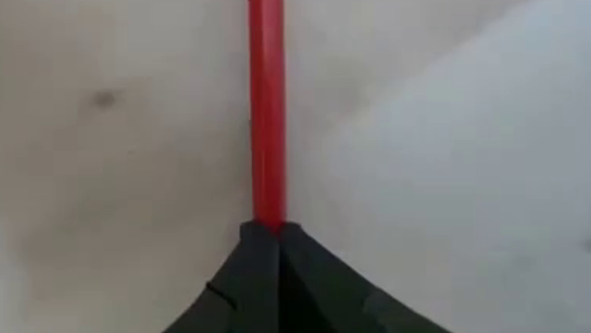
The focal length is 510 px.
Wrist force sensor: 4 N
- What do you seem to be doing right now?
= I seem to be gripping or picking up a thin red stick that looks like a pencil.
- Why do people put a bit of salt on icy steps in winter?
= Salt lowers the freezing point of water, which helps the ice melt.
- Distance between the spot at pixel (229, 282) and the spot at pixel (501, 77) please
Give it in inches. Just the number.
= 3.7
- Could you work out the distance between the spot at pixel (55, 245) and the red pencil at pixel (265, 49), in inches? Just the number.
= 2.7
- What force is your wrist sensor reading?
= My wrist force sensor reads 4 N.
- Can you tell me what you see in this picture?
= A thin red stick, possibly a pencil, meets the tips of black gripper jaws above a pale, blurry surface.
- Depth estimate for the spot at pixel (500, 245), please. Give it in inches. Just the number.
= 5.2
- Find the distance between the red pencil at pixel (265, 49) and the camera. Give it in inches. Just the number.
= 4.5
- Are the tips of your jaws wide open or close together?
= Close together
